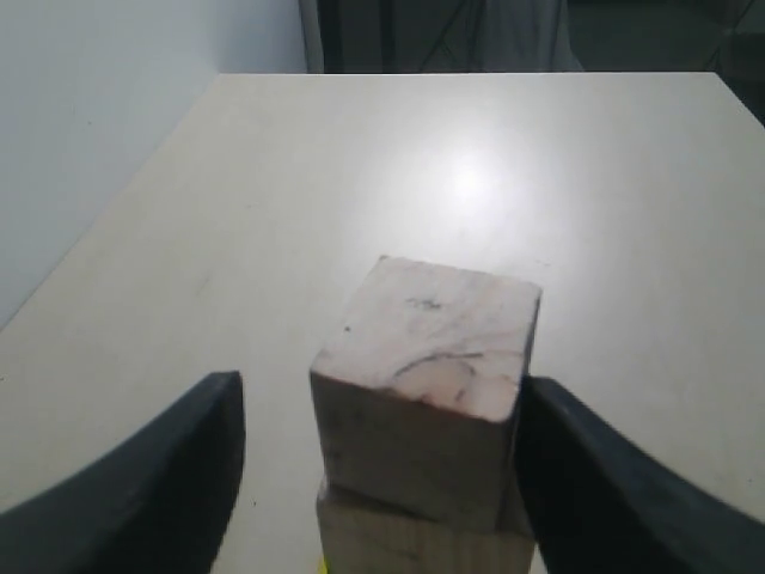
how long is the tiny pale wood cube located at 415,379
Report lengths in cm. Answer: approximately 5.3 cm
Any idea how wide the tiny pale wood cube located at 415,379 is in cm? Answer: approximately 3.8 cm
